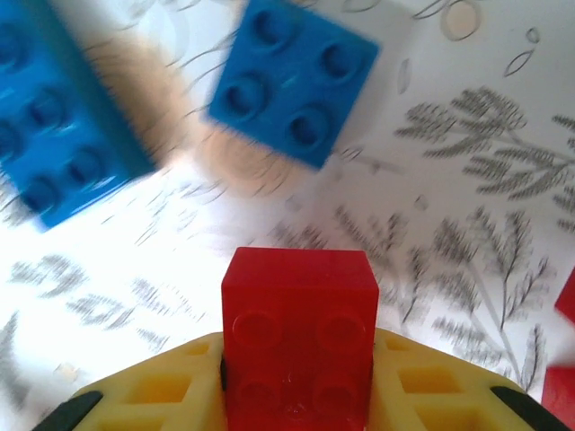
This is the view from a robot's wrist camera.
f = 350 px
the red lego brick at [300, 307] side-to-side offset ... Right 0.1 cm.
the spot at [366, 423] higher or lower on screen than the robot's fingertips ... Lower.
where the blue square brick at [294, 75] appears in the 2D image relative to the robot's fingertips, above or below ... Above.
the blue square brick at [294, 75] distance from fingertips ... 6.9 cm.
